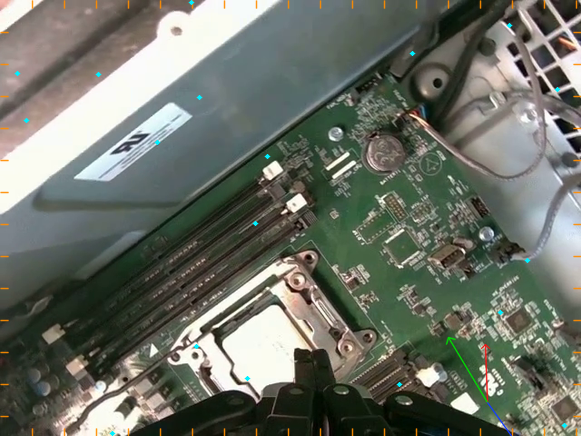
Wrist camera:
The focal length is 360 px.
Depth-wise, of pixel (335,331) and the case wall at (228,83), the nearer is the case wall at (228,83).
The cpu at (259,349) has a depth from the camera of 0.19 m.
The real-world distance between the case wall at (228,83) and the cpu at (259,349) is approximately 0.14 m.
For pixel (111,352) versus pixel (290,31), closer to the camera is pixel (290,31).
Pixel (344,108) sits 0.20 m from the camera.
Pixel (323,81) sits 0.16 m from the camera.
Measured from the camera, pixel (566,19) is 0.16 m away.
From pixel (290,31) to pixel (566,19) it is 0.15 m.
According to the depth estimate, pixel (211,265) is 0.20 m from the camera.
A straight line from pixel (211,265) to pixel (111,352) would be 0.08 m long.
